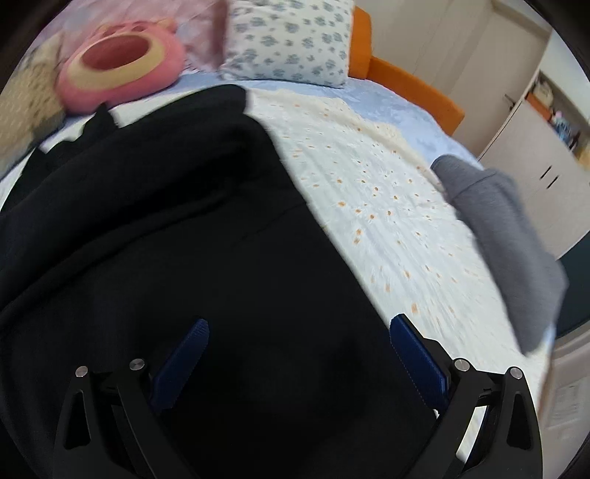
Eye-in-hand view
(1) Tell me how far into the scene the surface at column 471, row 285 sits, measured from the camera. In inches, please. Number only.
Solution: 8.5
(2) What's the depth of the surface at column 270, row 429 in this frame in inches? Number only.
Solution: 3.9
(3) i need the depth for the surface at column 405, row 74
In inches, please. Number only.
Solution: 23.6
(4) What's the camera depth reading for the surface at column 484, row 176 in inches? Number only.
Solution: 9.7
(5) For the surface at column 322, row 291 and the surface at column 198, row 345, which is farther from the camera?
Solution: surface at column 322, row 291
